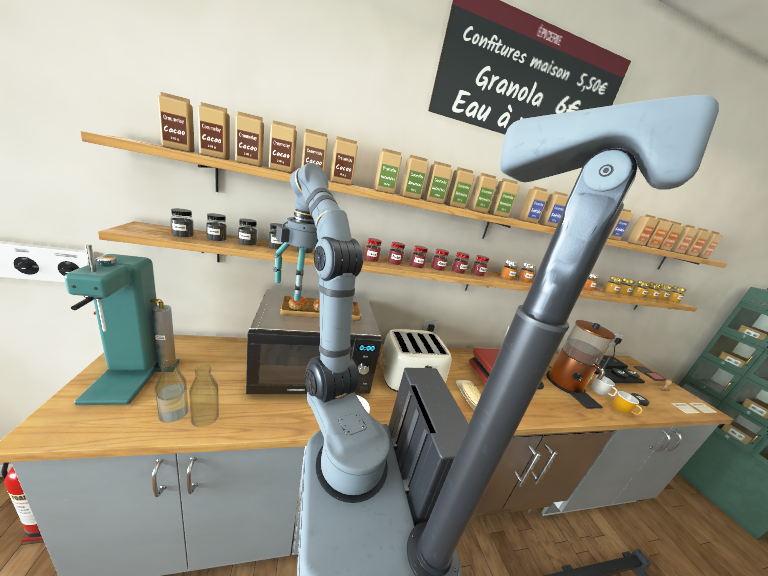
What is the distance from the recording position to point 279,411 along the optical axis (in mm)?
1018

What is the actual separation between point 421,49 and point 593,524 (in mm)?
2836

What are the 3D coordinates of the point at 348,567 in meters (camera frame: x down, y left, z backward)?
(0.438, 0.056, -0.428)

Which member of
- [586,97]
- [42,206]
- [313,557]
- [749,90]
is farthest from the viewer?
[749,90]

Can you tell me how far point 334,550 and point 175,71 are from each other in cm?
142.7

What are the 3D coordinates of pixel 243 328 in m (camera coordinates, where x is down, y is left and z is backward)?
(0.202, 0.702, -1.363)

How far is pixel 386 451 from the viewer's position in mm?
543

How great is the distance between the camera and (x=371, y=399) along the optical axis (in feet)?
3.825

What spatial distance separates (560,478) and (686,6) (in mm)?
2292

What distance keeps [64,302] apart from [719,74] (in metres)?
3.240

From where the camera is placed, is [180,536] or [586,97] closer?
[180,536]

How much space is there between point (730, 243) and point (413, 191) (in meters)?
2.369

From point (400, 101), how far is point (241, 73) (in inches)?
23.49

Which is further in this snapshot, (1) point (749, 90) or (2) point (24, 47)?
(1) point (749, 90)

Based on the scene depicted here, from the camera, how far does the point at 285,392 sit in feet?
3.530

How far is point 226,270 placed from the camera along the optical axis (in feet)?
4.058

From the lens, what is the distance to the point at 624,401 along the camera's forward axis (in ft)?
4.661

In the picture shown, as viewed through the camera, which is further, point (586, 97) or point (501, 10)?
point (586, 97)

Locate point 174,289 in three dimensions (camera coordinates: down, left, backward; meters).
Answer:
(0.007, 0.938, -1.222)

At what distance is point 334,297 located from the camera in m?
0.579

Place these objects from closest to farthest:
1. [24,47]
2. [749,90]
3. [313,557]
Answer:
[313,557] < [24,47] < [749,90]

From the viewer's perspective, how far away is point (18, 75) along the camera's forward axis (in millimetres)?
868

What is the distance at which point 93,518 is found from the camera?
90.6 centimetres
